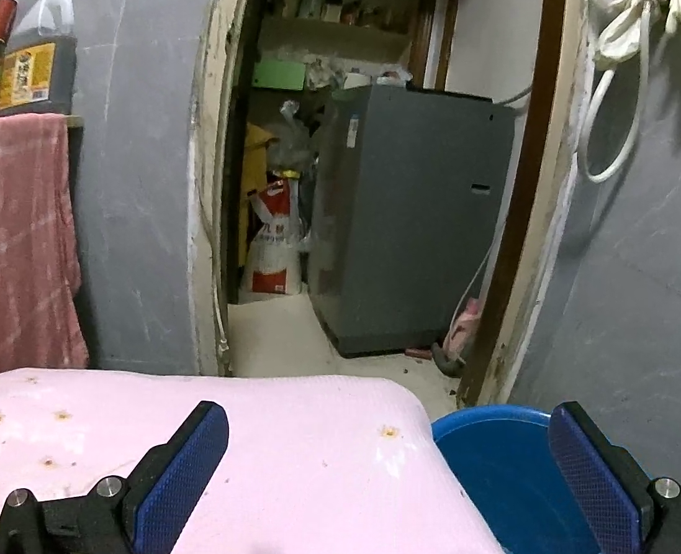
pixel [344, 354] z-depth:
1.25 m
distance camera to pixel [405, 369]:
1.21 m
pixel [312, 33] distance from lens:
1.61 m
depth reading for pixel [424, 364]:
1.24 m
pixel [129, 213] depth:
0.58 m
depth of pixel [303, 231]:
1.64 m
